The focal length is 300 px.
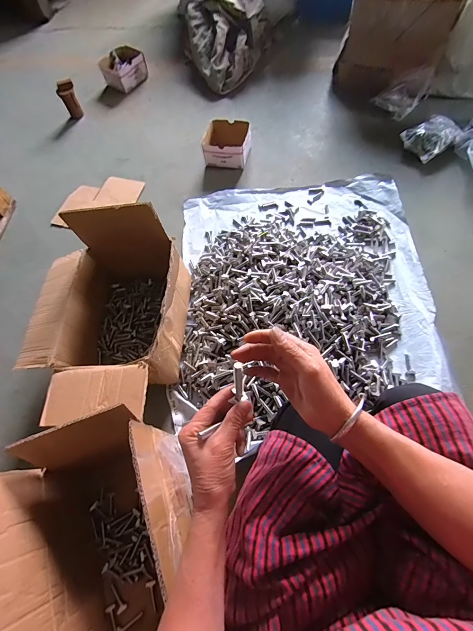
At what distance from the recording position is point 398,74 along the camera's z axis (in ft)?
3.72

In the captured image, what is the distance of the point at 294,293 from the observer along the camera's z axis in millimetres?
781

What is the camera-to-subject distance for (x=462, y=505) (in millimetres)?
254

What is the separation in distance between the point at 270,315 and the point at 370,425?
48.2cm

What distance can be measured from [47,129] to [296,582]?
1.71 m

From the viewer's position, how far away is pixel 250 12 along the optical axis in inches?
52.27

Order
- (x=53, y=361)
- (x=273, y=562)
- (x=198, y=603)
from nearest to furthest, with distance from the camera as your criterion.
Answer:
(x=198, y=603)
(x=273, y=562)
(x=53, y=361)

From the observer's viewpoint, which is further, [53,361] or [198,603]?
[53,361]

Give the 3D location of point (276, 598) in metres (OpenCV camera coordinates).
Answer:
(0.041, 0.287, 0.283)

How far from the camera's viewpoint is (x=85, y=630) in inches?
19.96

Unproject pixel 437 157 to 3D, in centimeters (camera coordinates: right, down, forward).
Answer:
(69.2, -53.7, 104.2)

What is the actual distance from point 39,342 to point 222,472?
2.038ft

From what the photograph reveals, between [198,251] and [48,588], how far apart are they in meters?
0.84

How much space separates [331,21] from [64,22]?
1443mm

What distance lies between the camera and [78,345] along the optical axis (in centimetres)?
74.8

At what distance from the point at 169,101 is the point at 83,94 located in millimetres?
402

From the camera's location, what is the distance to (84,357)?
764 mm

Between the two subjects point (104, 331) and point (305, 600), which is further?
point (104, 331)

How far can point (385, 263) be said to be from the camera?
0.88 m

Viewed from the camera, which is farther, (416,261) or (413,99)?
(413,99)

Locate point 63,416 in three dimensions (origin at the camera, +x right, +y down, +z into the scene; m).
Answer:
(-0.359, 0.211, 0.616)

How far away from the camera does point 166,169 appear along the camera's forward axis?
1.16 m

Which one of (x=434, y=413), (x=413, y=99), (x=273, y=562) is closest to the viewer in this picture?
(x=273, y=562)
